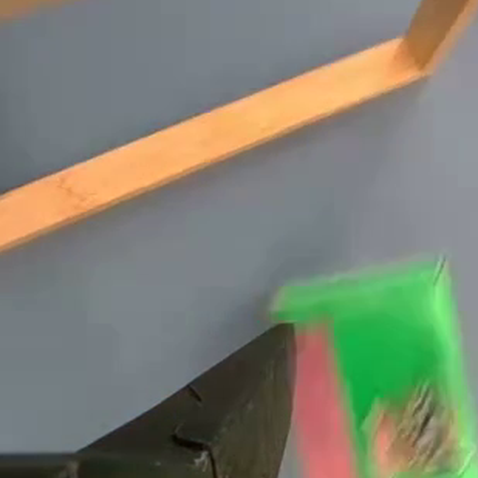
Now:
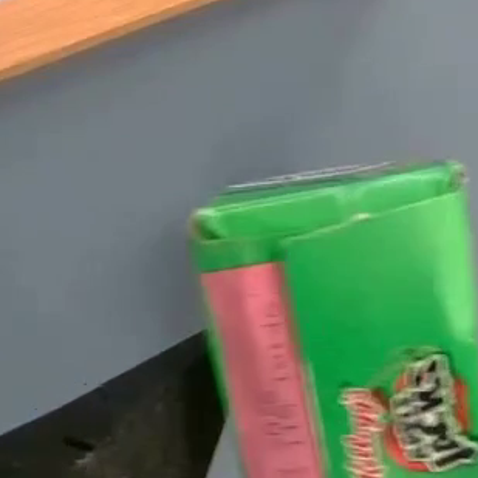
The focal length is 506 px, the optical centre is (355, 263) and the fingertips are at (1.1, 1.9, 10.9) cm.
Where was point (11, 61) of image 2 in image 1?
[125, 190]
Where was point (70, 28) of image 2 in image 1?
[166, 165]
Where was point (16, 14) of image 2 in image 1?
[128, 159]
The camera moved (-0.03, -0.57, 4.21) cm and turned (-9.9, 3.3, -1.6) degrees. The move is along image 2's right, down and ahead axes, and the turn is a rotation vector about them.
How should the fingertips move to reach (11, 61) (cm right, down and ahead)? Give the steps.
Same point in image 1: (125, 190)
Lens distortion: small
Without the rotation = (125, 190) rotated by (9.9, -3.3, 1.6) degrees = (81, 86)
Disparity in x = 81 - 11 = 70 px
Pixels from centre = 81 - 355 = -274 px
Depth = (focal length × move right - pixels from centre × move ahead) / disparity = (506 × (-0.03) - (-274) × 4.21) / 70 = (-15.18 - (-1153.54)) / 70 = 1138.36 / 70 = 16.3 cm
Right of the camera ≈ -11.2 cm
Down from the camera ≈ -6.6 cm
Offset = (right, down, depth) - fingertips = (-11.2, -6.6, 16.3) - (1.1, 1.9, 10.9) = (-12.3, -8.5, 5.4) cm
Between the fingers? no
